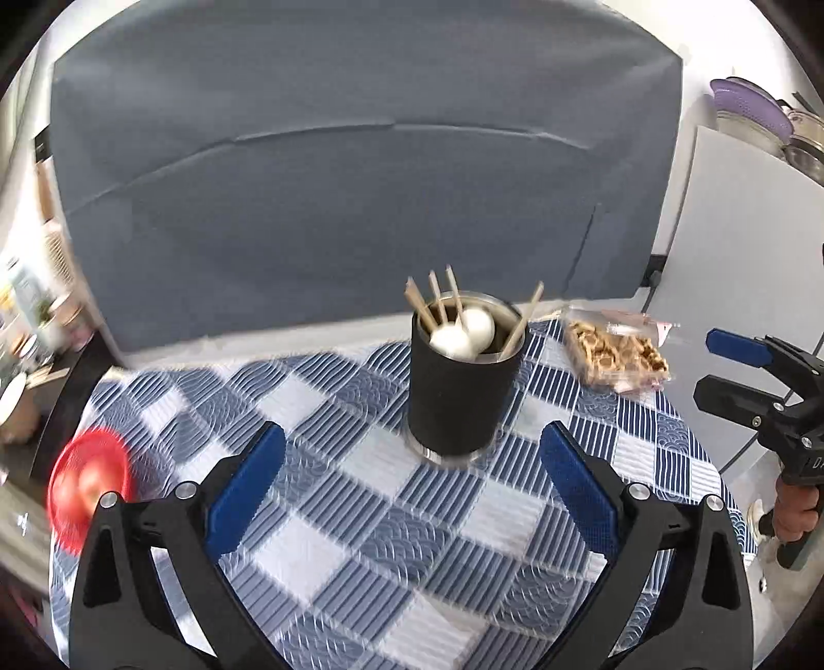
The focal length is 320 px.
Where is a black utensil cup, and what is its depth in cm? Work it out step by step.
Location: (456, 399)
Edge pixels: (410, 376), (513, 382)
Apparent size = √((513 − 410)² + (382 − 376)²) = 103 px
Physical size ≈ 9.4 cm
Distance = focal length × physical size / apparent size = 320 × 9.4 / 103 = 29.2 cm
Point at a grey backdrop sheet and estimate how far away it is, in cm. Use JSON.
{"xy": [258, 164], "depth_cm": 33.2}
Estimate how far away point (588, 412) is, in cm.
38.8
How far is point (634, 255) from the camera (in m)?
0.557
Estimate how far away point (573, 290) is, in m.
0.582
